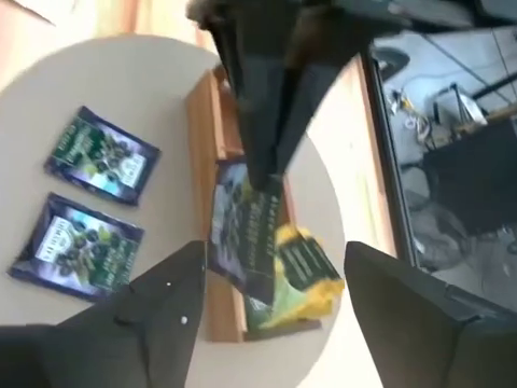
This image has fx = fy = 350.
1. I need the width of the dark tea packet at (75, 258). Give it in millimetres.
73mm
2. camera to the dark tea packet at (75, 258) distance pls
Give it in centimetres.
25.2cm
